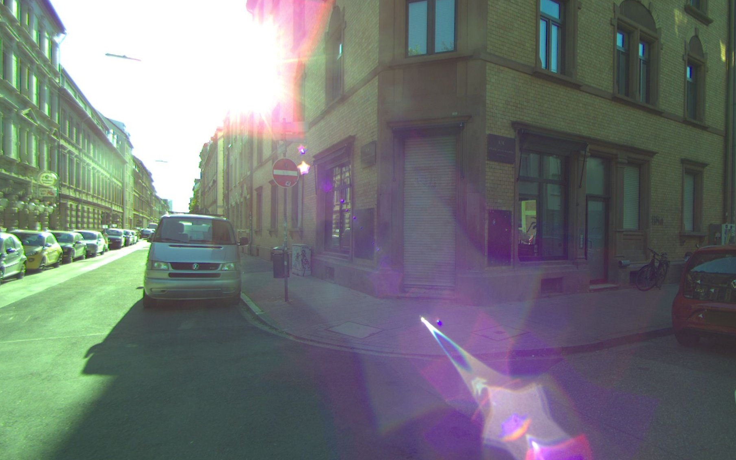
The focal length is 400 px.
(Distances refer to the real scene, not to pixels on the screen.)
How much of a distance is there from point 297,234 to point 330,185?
270 centimetres

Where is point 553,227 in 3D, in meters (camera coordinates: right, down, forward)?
(4.70, -0.07, 10.13)

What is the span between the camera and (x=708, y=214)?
13611 mm

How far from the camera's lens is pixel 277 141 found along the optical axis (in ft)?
56.1

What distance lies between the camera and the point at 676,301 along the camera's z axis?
5721mm

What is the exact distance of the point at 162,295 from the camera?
27.4ft

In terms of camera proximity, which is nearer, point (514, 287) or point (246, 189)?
point (514, 287)

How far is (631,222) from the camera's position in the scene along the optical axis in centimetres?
1135

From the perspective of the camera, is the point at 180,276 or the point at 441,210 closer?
the point at 180,276

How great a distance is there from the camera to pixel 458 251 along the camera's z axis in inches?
316

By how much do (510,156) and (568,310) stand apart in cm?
318

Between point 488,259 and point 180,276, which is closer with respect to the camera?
point 180,276

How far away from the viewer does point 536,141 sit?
9.16 metres

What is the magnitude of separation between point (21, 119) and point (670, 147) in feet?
101

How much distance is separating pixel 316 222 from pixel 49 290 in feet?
21.9

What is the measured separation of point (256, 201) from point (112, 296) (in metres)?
14.5

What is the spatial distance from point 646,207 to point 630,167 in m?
1.20

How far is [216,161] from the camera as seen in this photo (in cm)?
4750

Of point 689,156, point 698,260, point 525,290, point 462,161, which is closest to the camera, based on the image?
point 698,260

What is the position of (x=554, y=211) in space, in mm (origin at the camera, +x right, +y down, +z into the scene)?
(4693, -441, 10079)

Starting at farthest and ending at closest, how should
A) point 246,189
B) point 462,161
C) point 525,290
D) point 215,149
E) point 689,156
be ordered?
1. point 215,149
2. point 246,189
3. point 689,156
4. point 525,290
5. point 462,161

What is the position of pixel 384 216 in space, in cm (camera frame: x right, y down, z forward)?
(35, -27, 843)

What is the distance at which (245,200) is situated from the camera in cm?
2429
